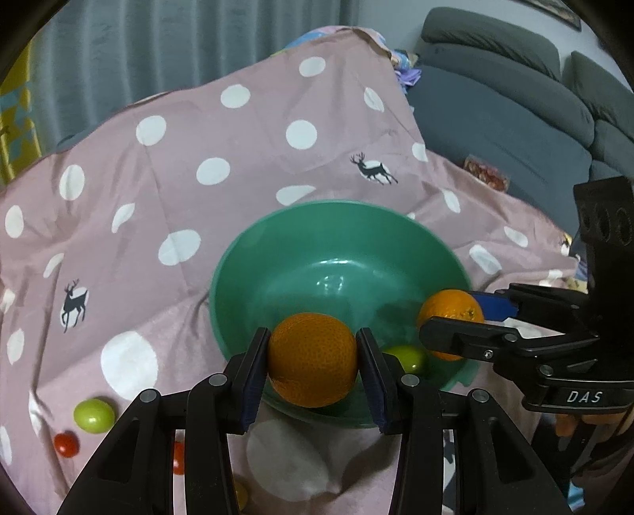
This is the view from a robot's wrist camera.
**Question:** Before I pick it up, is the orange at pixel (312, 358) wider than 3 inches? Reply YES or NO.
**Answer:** NO

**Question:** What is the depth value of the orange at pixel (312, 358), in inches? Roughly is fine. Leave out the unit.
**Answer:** 4

